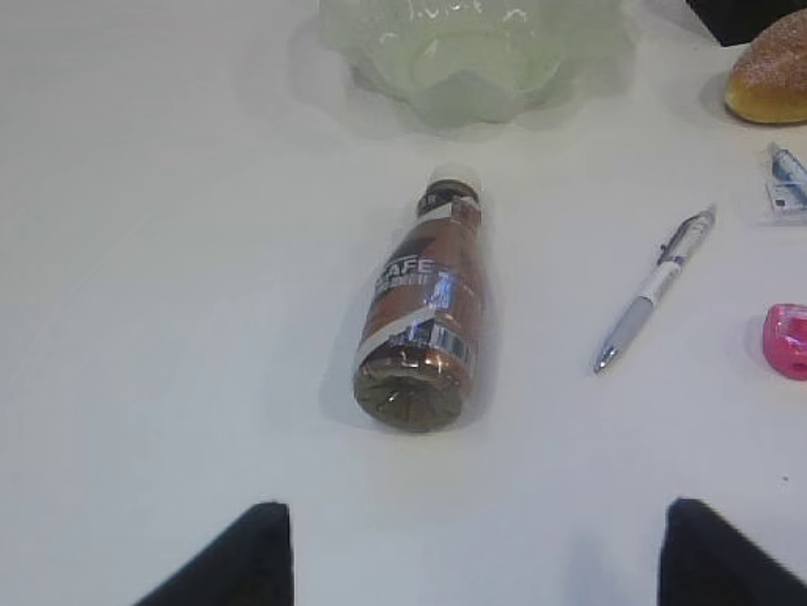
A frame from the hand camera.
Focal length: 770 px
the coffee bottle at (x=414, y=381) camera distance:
36 centimetres
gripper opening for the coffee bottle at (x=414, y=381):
5 centimetres
